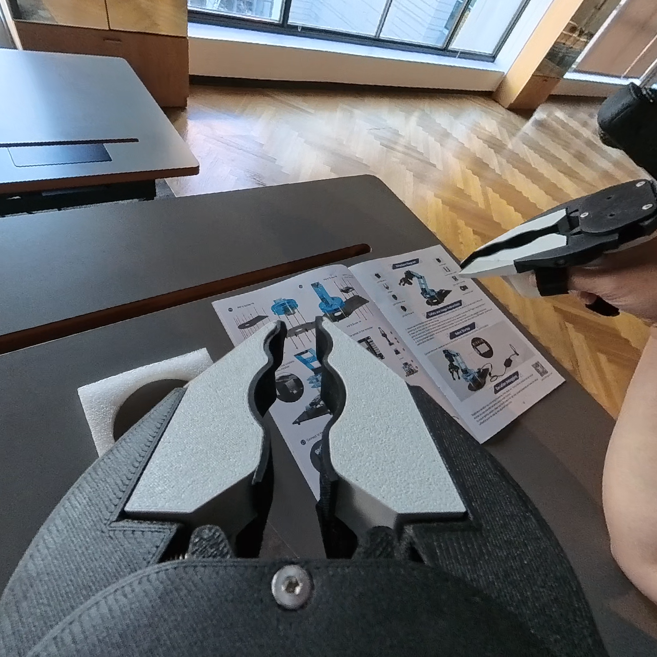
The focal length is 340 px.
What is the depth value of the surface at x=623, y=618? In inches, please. 13.0
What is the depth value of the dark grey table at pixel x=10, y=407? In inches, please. 10.0
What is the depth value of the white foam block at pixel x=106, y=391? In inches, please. 10.9
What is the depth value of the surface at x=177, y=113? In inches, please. 100.9
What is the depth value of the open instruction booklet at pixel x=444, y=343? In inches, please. 18.5
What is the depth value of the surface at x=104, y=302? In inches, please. 13.3
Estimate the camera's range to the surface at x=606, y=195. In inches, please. 13.0
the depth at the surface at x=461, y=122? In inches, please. 174.8
